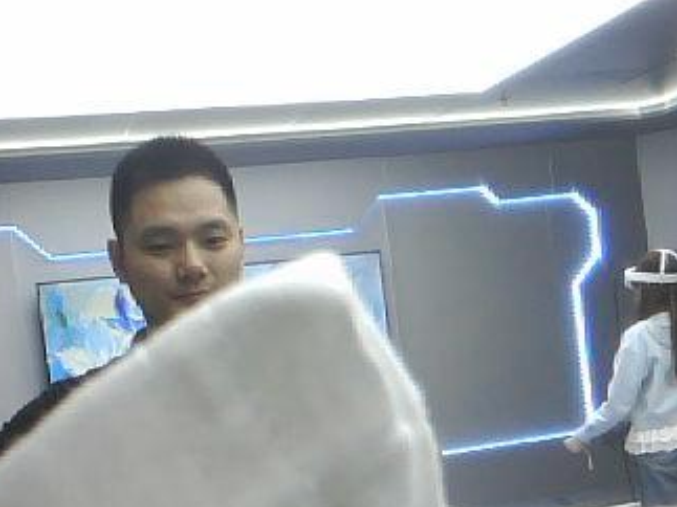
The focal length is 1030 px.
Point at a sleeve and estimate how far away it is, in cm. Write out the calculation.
Location: (629, 363)
Opposite edges: (595, 437), (642, 344)
Size in the image = √((642 − 595)² + (437 − 344)²) = 104 px
Physical size ≈ 37.3 cm
Depth = focal length × physical size / size in the image = 1030 × 37.3 / 104 = 369.4 cm
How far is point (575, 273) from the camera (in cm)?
603.5
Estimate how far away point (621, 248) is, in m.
6.08
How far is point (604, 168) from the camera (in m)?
6.09
